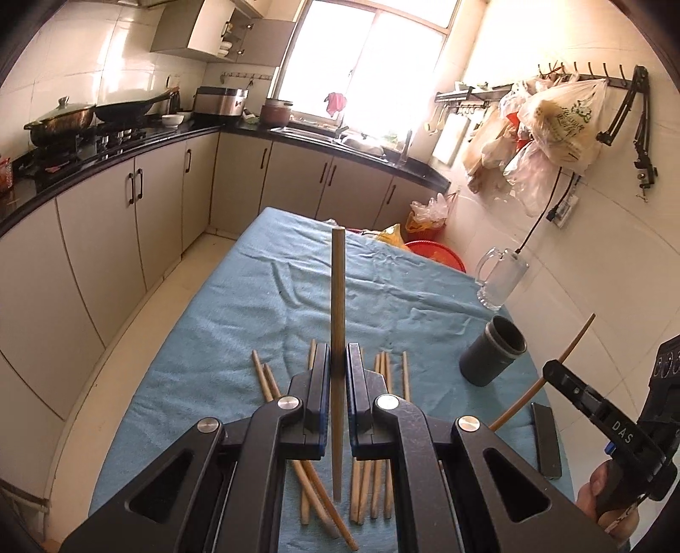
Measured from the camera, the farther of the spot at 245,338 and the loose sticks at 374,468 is the spot at 245,338.
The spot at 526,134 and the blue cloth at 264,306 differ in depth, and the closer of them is the blue cloth at 264,306.
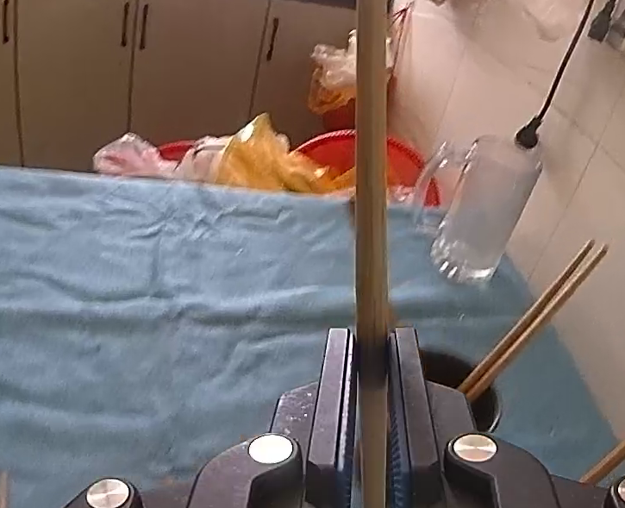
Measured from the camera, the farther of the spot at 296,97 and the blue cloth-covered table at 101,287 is the spot at 296,97.
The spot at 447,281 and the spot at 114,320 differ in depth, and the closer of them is the spot at 114,320.
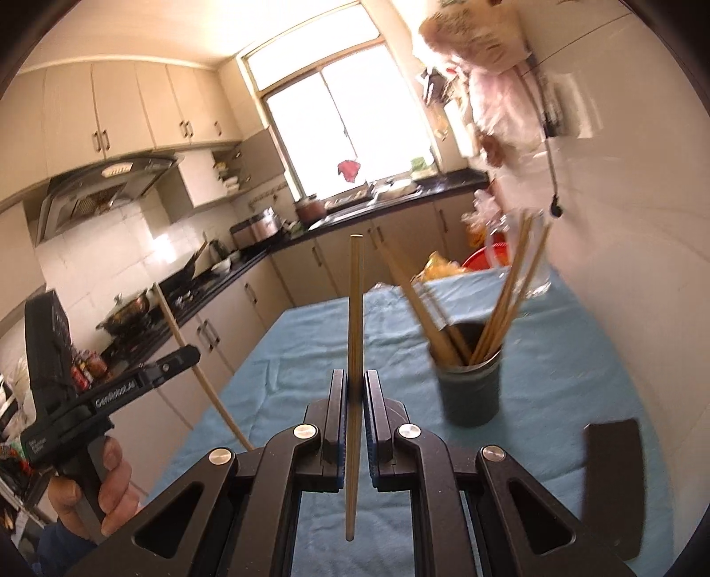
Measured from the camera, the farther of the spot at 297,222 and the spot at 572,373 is the spot at 297,222.
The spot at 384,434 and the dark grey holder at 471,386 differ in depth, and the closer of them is the spot at 384,434.
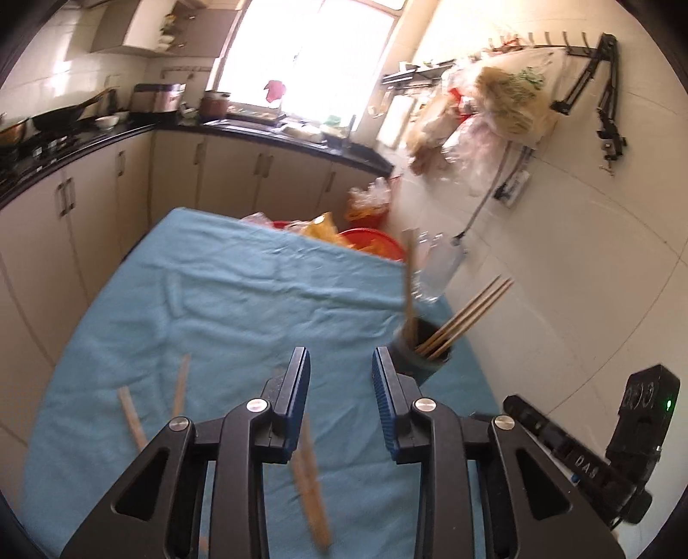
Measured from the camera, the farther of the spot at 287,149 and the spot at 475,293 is the spot at 287,149.
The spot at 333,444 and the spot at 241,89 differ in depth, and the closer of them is the spot at 333,444.
